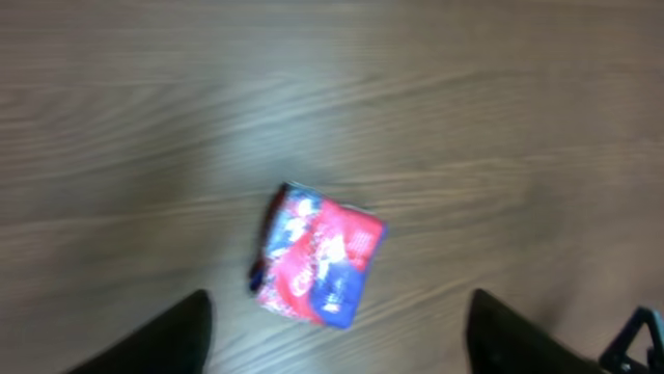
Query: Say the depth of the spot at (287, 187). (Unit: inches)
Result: About 14.8in.
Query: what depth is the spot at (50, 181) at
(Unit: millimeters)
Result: About 321mm.
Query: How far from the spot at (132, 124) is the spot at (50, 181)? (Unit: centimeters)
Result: About 9.2cm.
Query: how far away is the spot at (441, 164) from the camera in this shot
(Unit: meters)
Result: About 0.447m.
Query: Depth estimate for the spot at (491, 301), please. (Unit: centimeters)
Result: About 8.2cm.
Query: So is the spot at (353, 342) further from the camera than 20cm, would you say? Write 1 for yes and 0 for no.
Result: 1
